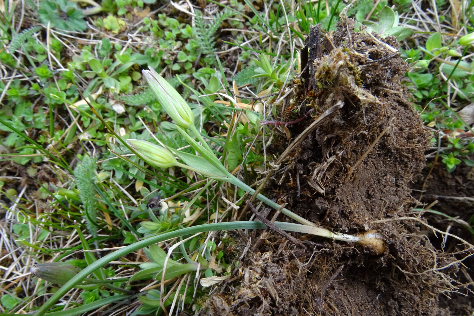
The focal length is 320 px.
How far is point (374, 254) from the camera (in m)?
0.07
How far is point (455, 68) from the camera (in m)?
0.09
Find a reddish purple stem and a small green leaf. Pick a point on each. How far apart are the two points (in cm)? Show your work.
Reddish purple stem: pixel (286, 122), depth ~ 7.1 cm
Small green leaf: pixel (200, 164), depth ~ 7.0 cm
Offset across the image ~ 2.1 cm
Depth offset = 7.1 - 7.0 = 0.1 cm
Straight-line distance = sqrt(offset across the image**2 + depth offset**2) = sqrt(2.1**2 + 0.1**2) = 2.1 cm
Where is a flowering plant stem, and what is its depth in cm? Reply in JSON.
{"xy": [270, 202], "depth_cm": 7.0}
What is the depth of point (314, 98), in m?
0.07
